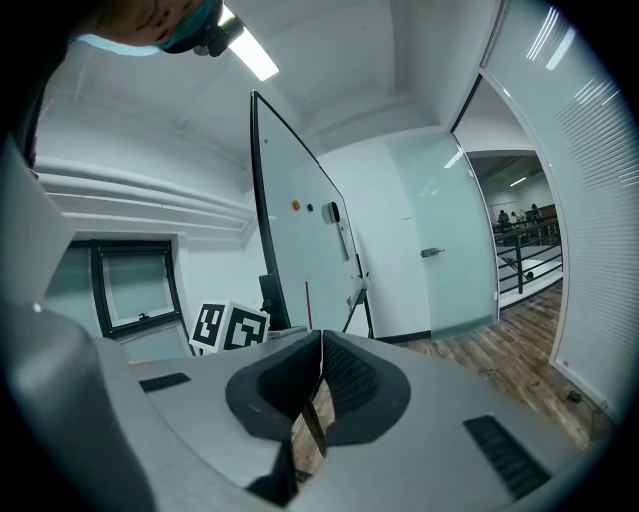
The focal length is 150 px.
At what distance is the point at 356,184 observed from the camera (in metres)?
1.632

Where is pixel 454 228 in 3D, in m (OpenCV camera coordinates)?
(1.380, -0.288, 1.255)

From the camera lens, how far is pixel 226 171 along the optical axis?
79.13 inches

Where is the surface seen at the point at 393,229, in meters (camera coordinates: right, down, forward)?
(0.768, -0.285, 1.507)

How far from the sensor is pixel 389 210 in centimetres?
151.1

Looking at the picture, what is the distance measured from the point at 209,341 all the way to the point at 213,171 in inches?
101.85

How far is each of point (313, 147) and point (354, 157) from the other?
28.49 inches

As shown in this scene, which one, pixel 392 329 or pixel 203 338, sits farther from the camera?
pixel 392 329

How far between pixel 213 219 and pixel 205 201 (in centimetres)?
55.4

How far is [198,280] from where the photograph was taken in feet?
4.855

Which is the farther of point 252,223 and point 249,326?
point 252,223

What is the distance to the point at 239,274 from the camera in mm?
2099

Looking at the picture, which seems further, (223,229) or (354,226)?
(223,229)

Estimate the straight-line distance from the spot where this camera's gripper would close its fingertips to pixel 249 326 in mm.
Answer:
128

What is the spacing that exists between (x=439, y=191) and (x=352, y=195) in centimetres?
96.4

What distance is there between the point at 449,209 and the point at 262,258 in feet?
8.081

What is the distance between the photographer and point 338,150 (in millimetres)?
1696

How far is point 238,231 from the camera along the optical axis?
221.7 cm

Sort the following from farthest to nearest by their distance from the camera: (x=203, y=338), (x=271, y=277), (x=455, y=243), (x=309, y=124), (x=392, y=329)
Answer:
1. (x=309, y=124)
2. (x=392, y=329)
3. (x=455, y=243)
4. (x=271, y=277)
5. (x=203, y=338)

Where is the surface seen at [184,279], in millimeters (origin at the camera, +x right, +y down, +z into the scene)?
(-1509, 255, 1309)

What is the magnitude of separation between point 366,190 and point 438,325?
1731 mm

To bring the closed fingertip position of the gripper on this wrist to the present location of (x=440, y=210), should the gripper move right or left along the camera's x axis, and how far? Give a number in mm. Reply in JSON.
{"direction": "right", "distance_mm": 1250}

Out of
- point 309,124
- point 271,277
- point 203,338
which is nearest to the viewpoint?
point 203,338

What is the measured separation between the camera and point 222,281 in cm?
180.5

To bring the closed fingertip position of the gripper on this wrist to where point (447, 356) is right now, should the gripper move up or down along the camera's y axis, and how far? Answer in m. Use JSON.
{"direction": "down", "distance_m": 0.916}

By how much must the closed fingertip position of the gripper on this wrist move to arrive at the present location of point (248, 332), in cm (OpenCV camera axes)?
(-9.2, 5.0, 7.3)

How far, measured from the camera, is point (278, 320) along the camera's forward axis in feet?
0.944
